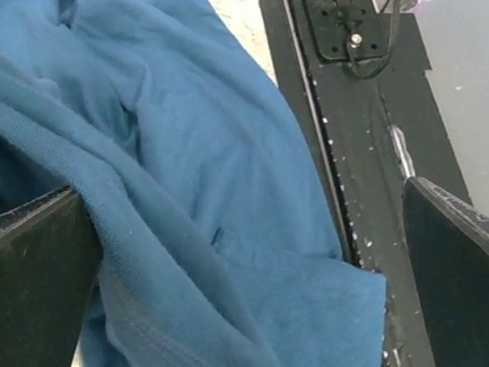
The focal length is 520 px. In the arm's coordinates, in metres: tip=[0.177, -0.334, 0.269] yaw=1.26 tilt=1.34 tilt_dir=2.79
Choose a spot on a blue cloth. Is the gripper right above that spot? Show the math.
Blue cloth: pixel (235, 234)
Where the gripper would land: (206, 299)
Error right in the image: about 0.019 m
Error up in the image: about 0.047 m
Image right, in the arm's axes = (cos(yaw), sin(yaw)) = (cos(1.26), sin(1.26)) = (0.306, 0.952)
Image up, in the arm's axes = (-sin(yaw), cos(yaw)) = (-0.952, 0.306)
Move = error right * image right + error up * image up = 0.019 * (0.306, 0.952) + 0.047 * (-0.952, 0.306) = (-0.039, 0.032) m
Goal = tip + move = (0.177, -0.334) + (-0.039, 0.032) = (0.138, -0.302) m
Length of the move = sqrt((-0.039)^2 + 0.032^2) = 0.050 m
Lined up (within 0.02 m)? 0.050 >= 0.02, so no
